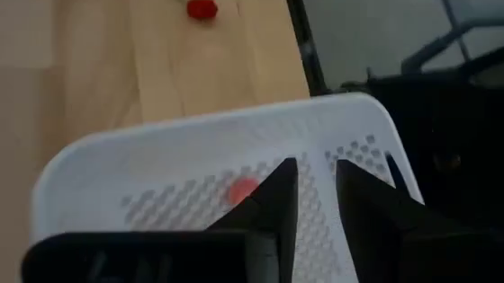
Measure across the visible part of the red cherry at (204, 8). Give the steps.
Real span: about 2.6 cm
Edges: (186, 8), (217, 8)
Span in pixels = 217 - 186 = 31 px
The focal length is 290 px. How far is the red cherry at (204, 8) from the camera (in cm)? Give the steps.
Distance = focal length * real span / span in pixels = 290 * 2.6 / 31 = 24.3 cm
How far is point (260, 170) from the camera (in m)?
0.239
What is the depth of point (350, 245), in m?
0.089
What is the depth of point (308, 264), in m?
0.234
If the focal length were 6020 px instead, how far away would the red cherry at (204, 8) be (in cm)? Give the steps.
Distance = focal length * real span / span in pixels = 6020 * 2.6 / 31 = 504.9 cm
